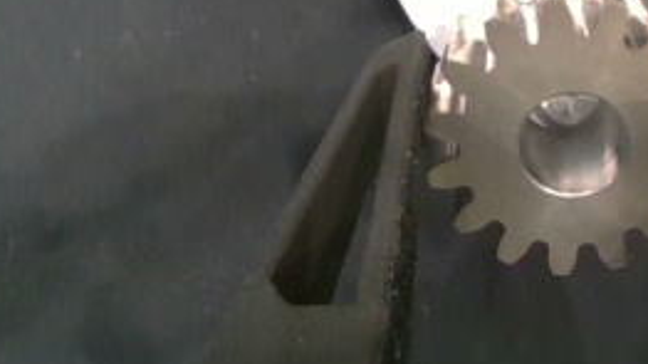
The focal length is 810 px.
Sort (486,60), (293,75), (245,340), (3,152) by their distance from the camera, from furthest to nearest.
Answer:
(3,152) > (293,75) > (486,60) > (245,340)

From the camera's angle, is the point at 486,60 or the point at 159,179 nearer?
the point at 486,60

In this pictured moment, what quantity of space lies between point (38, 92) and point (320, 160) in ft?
0.391

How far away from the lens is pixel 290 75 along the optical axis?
0.587ft

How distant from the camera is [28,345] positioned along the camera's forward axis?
0.711 feet

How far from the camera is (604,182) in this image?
108 millimetres

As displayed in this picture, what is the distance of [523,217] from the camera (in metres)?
0.112

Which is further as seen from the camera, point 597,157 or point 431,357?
point 431,357

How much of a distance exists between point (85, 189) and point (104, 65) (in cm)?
3.0

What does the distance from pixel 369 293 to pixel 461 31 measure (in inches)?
1.89

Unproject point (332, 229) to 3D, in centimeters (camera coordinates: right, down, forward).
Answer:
(0.1, 0.5, 9.2)

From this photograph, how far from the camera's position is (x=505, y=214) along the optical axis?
11.3 centimetres

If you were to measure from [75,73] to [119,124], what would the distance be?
15 mm

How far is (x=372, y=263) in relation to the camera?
3.21 inches

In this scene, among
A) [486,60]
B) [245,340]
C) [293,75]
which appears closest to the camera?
[245,340]

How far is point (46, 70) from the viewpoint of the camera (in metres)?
0.194

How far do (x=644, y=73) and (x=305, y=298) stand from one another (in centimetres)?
5.3

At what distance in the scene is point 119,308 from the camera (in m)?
0.208

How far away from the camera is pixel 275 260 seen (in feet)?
0.276

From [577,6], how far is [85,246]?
13.9 centimetres

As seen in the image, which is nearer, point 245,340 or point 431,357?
point 245,340

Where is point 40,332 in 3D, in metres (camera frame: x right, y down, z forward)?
(-0.066, 0.035, 0.215)

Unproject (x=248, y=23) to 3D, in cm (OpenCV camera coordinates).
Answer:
(-1.6, -3.4, 17.8)
